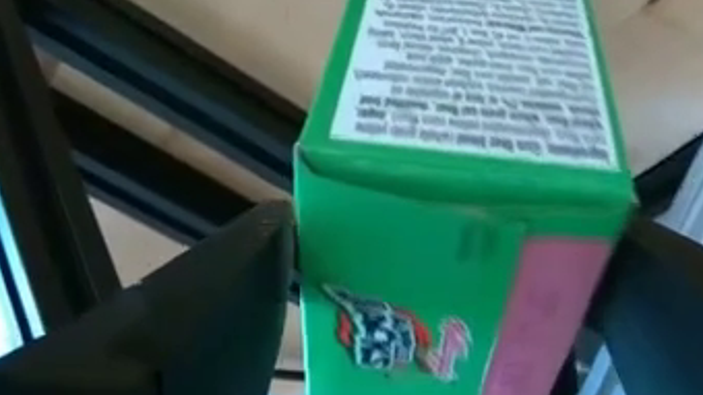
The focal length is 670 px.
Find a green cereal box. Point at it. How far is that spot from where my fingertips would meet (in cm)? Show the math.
Where the fingertips would meet: at (449, 236), depth ≈ 11.0 cm
Green cereal box: at (466, 112), depth ≈ 9.0 cm
Ahead = object depth - fingertip depth = 9.0 - 11.0 = -2.0 cm
Right of the fingertips ≈ 0.0 cm
Down from the fingertips ≈ -2.0 cm
Total distance = √(ahead² + right² + down²) = √((-2.0)² + 0.0² + (-2.0)²) = 2.8 cm
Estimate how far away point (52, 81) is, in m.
0.231
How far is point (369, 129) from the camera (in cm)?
8.6
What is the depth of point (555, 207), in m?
0.082
